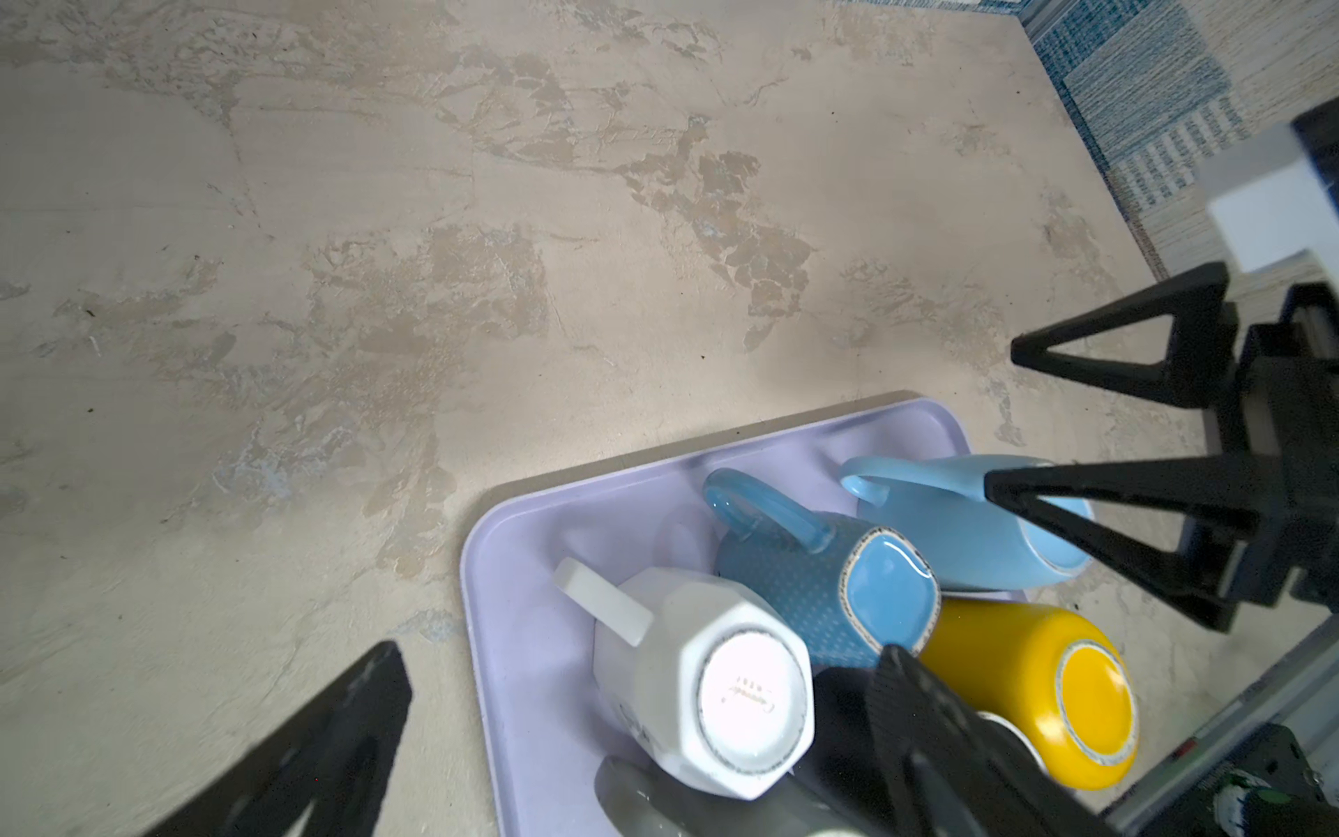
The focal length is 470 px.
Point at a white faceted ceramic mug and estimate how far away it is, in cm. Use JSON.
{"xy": [699, 658], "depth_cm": 17.3}
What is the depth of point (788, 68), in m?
0.45
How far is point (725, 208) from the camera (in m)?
0.38
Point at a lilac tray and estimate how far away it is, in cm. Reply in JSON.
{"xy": [630, 521], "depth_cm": 28.9}
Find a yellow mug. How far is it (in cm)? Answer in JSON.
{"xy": [1025, 660], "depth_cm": 23.6}
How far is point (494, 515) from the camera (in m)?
0.27
